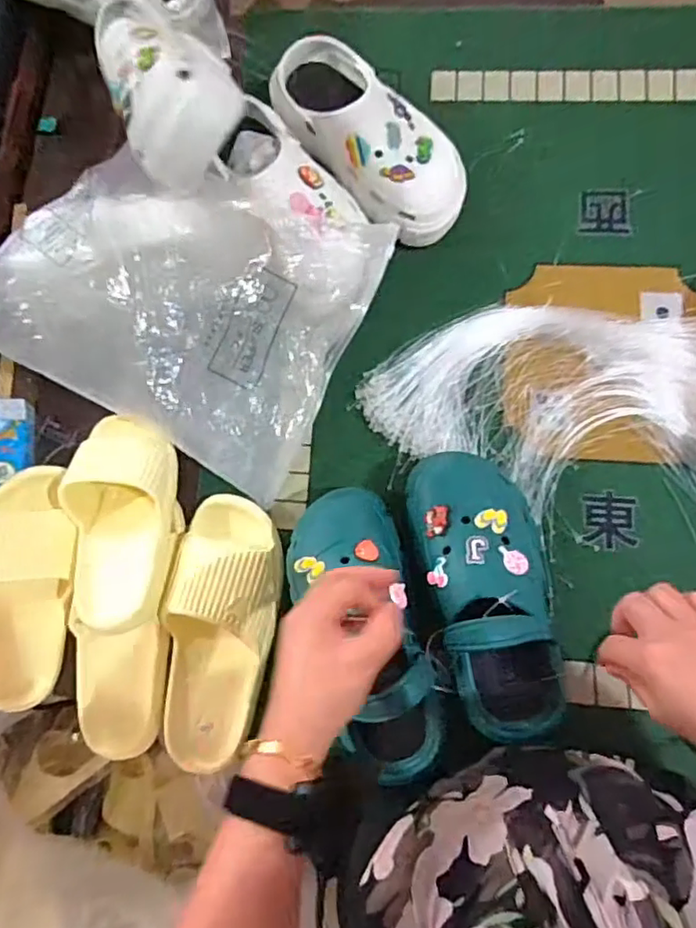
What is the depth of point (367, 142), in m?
0.618
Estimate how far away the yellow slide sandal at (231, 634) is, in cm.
60.6
